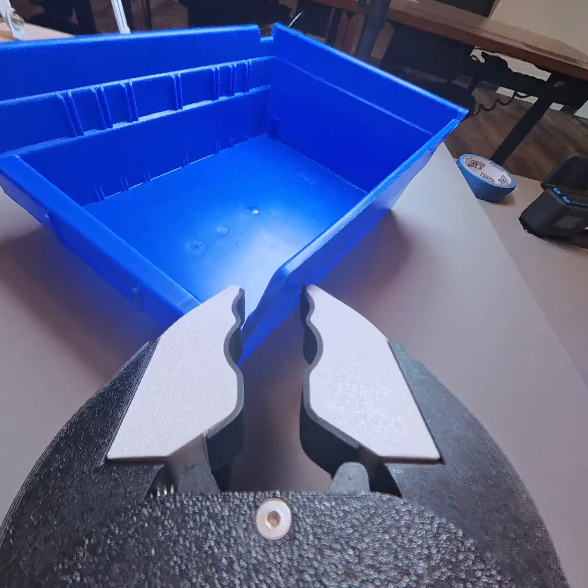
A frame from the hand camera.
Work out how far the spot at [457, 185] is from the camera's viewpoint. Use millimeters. approx. 432 mm
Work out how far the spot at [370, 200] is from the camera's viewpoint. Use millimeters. approx. 155 mm
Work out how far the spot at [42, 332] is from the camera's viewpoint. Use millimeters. approx. 170 mm
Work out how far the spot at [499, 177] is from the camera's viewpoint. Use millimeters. approx. 537 mm
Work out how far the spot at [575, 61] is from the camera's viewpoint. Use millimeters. approx. 1492 mm
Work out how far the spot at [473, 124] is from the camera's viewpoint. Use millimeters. approx. 3006 mm
